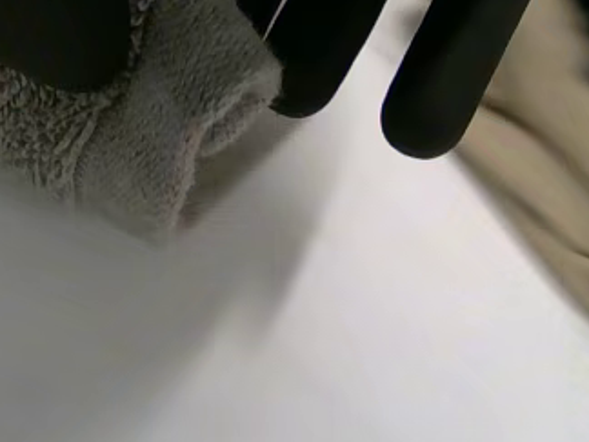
How far from the camera would you say the spot at (x=540, y=159) is?
Options: 5.0 inches | 10.4 inches
10.4 inches
Would you say the spot at (x=462, y=377) sits under 12 inches away from the camera?
Options: No | Yes
Yes
I need to know if the spot at (x=300, y=159) is closer than 4 inches to the camera.
Options: Yes | No
No
Distance of the spot at (x=517, y=321) from the lens?
Options: 4.4 inches | 9.6 inches | 20.8 inches
9.6 inches
distance from camera to the spot at (x=271, y=384)?
Options: 10.1 inches | 6.5 inches | 4.1 inches
6.5 inches
